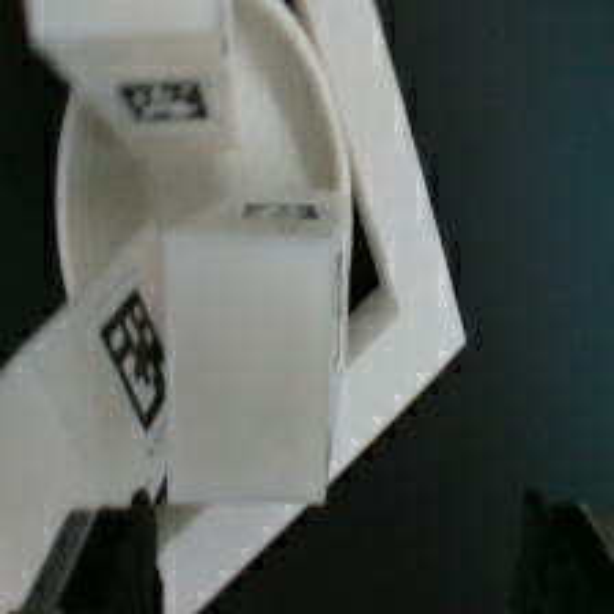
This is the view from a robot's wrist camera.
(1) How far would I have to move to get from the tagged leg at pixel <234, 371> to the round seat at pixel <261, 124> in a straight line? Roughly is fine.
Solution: 9cm
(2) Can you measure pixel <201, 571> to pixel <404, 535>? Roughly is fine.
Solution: 10cm
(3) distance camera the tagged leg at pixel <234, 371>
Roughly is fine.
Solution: 9cm
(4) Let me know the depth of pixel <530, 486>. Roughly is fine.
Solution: 22cm
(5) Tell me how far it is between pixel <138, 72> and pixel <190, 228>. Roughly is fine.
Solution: 3cm
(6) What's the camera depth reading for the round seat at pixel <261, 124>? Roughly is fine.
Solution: 17cm
